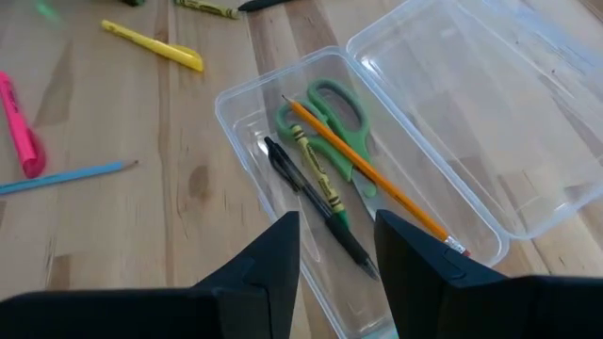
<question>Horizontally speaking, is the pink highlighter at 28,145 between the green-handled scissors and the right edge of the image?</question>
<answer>no</answer>
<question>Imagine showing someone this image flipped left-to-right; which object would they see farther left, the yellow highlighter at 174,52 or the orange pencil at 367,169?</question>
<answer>the orange pencil</answer>
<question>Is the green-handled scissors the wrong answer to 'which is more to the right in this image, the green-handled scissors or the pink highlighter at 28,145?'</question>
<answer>no</answer>
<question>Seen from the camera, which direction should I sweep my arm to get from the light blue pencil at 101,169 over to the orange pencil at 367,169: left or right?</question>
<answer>right</answer>
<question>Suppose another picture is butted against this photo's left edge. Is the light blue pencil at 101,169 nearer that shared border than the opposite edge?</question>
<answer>yes</answer>
